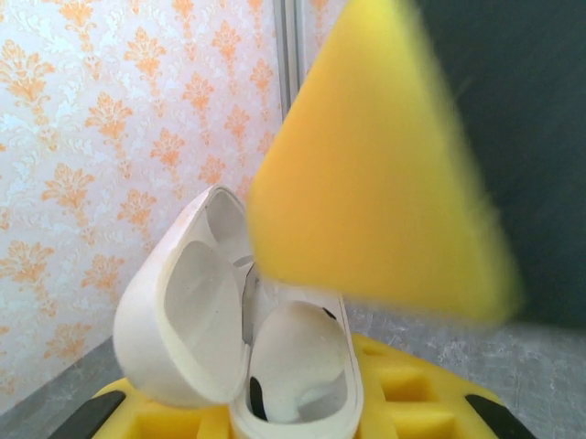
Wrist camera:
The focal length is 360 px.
Query: how far between the spot at (125, 349) and the spot at (93, 131)
Answer in metres. Leave out the unit.
Result: 0.438
Query: Let me know the depth of the spot at (276, 302). Answer in metres. Leave out the unit.
Result: 0.079
Query: Estimate depth: the spot at (93, 131). Answer in metres. Leave out the unit.
Result: 0.419
